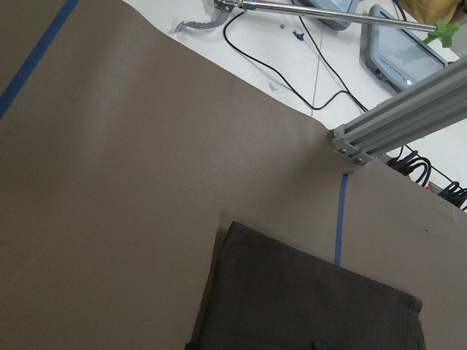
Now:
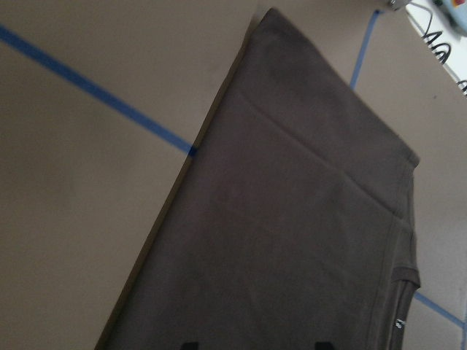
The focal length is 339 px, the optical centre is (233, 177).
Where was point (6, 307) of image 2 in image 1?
out of view
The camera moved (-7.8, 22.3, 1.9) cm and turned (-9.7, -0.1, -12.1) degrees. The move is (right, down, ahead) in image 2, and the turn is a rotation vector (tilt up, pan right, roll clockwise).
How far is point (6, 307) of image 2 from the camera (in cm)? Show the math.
Same point in image 1: out of view, so can't triangulate
Depth by eye ≈ 21.9 cm
